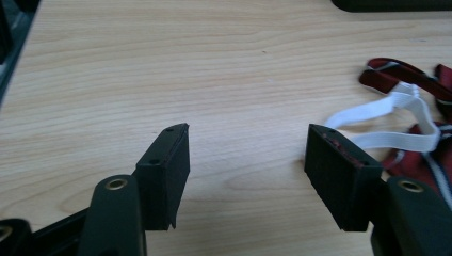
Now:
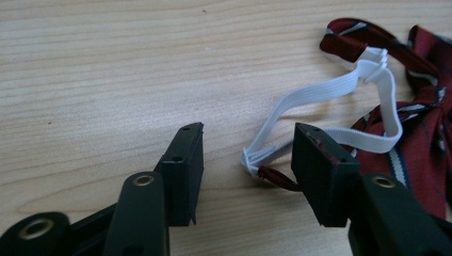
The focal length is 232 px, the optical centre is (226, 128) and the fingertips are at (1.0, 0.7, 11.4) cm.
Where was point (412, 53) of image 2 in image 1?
[439, 85]
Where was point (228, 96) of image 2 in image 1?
[289, 117]
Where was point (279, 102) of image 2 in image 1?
[328, 121]
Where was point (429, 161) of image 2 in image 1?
out of view
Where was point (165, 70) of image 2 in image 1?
[238, 96]
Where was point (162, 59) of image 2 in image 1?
[235, 87]
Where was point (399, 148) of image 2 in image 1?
[439, 161]
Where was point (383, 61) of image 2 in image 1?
[414, 92]
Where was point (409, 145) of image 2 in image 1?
[449, 157]
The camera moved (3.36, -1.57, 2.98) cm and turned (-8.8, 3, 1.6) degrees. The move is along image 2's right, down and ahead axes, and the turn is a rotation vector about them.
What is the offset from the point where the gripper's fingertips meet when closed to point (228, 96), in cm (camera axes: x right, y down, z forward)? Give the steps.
Match in image 1: (289, 117)
Lens distortion: small
Without the rotation = (289, 117) rotated by (8.8, -3, -1.6) degrees = (276, 79)
Shift in x = 276 - 228 = 48 px
Pixels from centre = 276 - 226 = 50 px
Depth = (focal length * move right - pixels from centre * move ahead) / shift = (232 * 3.36 - 50 * 2.98) / 48 = (779.52 - 149) / 48 = 630.52 / 48 = 13.1 cm
Right of the camera = (x - centre x) * depth / focal length = (228 - 226) * 13.1 / 232 = 0.1 cm
Down from the camera = (y - centre y) * depth / focal length = (96 - 128) * 13.1 / 232 = -1.8 cm
Offset = (right, down, depth) - fingertips = (0.1, -1.8, 13.1) - (1.0, 0.7, 11.4) = (-0.9, -2.5, 1.7) cm
Between the fingers? no
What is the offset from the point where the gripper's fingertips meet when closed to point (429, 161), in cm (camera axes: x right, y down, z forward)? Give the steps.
Match in image 1: out of view, so can't triangulate
Estimated depth ~ 10.1 cm
Right of the camera = (x - centre x) * depth / focal length = (429 - 226) * 10.1 / 232 = 8.8 cm
Down from the camera = (y - centre y) * depth / focal length = (161 - 128) * 10.1 / 232 = 1.4 cm
Offset = (right, down, depth) - fingertips = (8.8, 1.4, 10.1) - (1.0, 0.7, 11.4) = (7.8, 0.7, -1.3) cm
Between the fingers? no
